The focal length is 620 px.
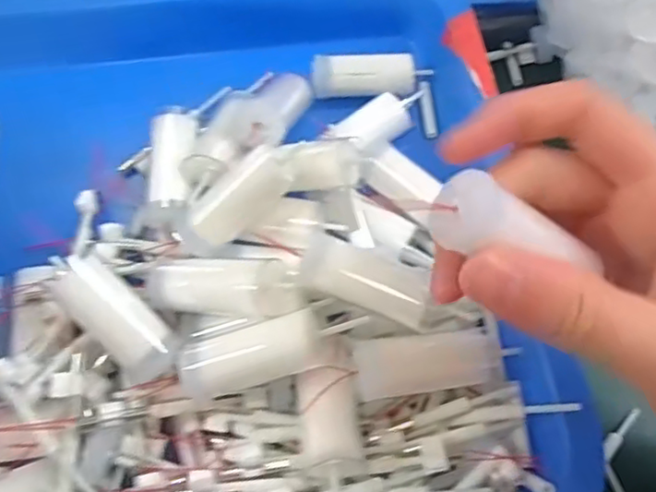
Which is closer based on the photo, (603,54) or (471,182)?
(471,182)

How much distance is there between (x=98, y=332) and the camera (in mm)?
230

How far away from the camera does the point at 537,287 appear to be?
0.477 ft

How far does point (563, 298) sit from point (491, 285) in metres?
0.017

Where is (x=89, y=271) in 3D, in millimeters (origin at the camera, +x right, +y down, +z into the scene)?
(-83, 8, 228)

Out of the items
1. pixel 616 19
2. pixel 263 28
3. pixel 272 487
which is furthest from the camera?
pixel 263 28

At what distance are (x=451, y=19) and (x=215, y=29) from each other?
4.74 inches

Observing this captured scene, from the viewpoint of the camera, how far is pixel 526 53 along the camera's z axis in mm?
333

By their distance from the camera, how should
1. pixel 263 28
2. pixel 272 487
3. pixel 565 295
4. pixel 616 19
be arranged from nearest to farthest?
pixel 565 295 → pixel 272 487 → pixel 616 19 → pixel 263 28

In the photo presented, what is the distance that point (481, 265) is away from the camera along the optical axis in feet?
0.484

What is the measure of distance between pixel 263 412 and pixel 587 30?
22.0cm

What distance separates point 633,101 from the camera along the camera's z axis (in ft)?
0.865

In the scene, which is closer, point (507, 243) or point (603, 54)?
point (507, 243)

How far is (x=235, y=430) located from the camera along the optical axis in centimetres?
24.2

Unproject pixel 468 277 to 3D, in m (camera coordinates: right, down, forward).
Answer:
(0.034, 0.007, 0.148)

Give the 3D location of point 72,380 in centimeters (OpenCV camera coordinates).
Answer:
(-9.0, 4.7, 23.4)

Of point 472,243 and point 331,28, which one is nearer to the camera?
point 472,243

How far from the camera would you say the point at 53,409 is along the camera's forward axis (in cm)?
23.0

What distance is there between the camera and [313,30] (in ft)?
1.050

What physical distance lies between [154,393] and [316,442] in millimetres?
68

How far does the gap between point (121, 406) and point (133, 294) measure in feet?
0.130

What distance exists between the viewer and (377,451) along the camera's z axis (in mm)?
228
